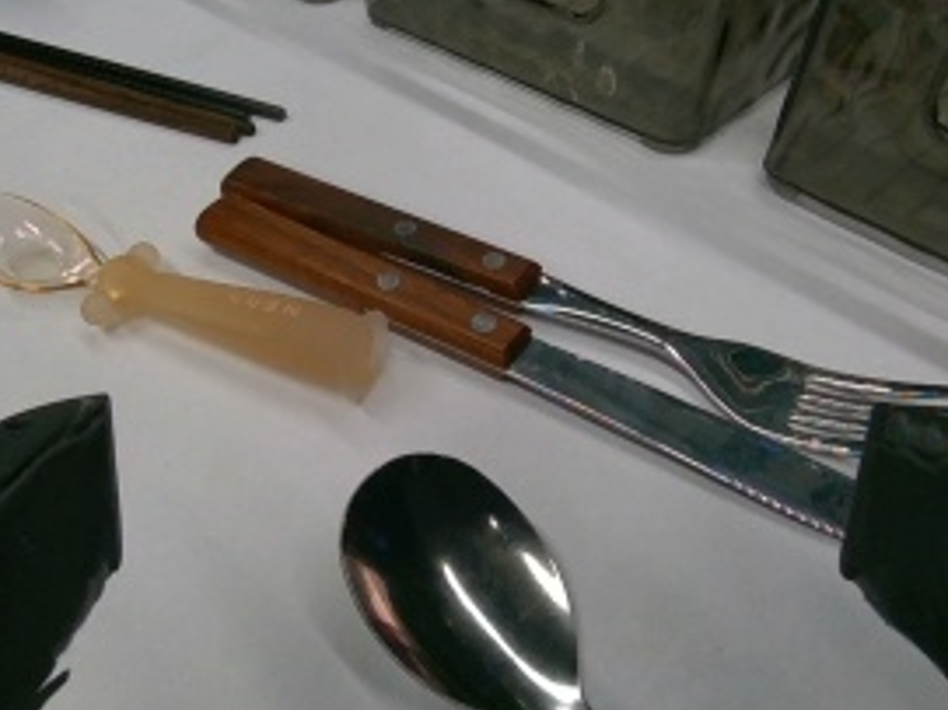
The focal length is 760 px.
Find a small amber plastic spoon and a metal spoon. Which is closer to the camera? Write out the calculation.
Small amber plastic spoon: at (187, 295), depth ≈ 18.8 cm
Metal spoon: at (456, 582), depth ≈ 13.0 cm
Compare the depths: 13.0 < 18.8
Answer: metal spoon
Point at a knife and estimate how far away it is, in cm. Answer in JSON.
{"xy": [501, 341], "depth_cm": 17.3}
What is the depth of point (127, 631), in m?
0.143
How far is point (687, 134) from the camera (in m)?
0.223
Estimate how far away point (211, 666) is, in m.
0.137
